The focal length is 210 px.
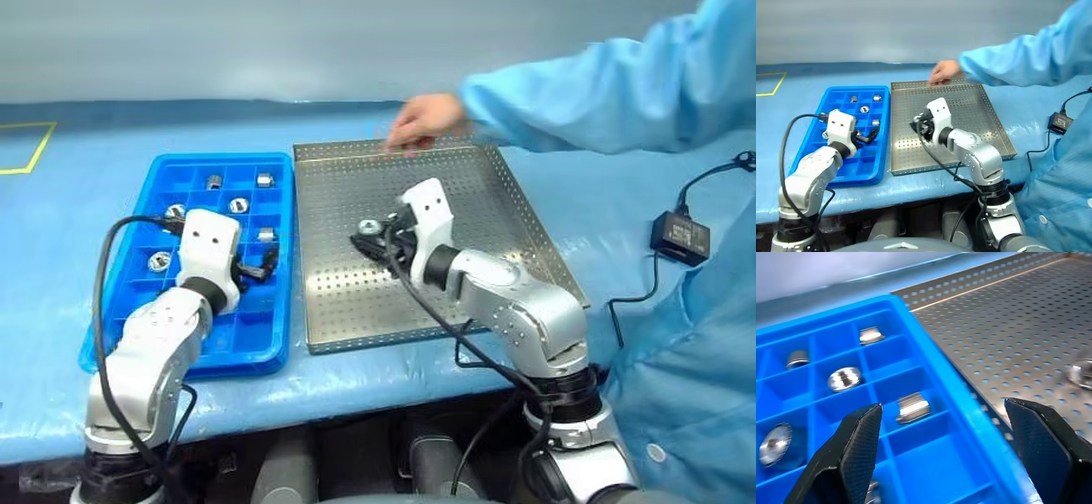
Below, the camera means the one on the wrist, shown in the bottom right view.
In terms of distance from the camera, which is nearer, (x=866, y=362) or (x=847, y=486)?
(x=847, y=486)

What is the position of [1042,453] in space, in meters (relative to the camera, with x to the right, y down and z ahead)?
(0.042, 0.026, 0.073)

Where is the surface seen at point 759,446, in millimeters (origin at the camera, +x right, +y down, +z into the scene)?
(-132, 53, 163)

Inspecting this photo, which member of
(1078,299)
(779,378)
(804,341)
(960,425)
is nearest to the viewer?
(960,425)

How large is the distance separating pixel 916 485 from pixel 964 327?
0.748ft

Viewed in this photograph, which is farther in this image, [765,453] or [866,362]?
[866,362]

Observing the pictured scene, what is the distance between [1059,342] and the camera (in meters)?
0.263

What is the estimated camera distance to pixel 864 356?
21.9cm

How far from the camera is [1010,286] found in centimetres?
38.3

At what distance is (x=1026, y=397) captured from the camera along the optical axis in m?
0.210

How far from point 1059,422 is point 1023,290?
365mm

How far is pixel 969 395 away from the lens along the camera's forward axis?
0.140 m

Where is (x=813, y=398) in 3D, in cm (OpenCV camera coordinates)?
(-9.7, 1.6, 17.9)

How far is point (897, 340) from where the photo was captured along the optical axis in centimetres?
22.5

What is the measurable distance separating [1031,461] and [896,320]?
0.202 m

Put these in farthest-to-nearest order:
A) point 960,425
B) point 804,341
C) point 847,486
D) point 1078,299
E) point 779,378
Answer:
point 1078,299 → point 804,341 → point 779,378 → point 960,425 → point 847,486

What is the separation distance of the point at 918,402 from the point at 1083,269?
1.478 ft

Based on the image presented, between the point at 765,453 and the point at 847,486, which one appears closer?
the point at 847,486

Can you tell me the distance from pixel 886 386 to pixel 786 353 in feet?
0.472

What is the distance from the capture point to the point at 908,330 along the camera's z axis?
0.663 feet

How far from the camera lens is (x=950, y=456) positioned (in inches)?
6.43

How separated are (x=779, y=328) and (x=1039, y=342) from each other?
318 mm

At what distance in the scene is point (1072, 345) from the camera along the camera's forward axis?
0.257 metres
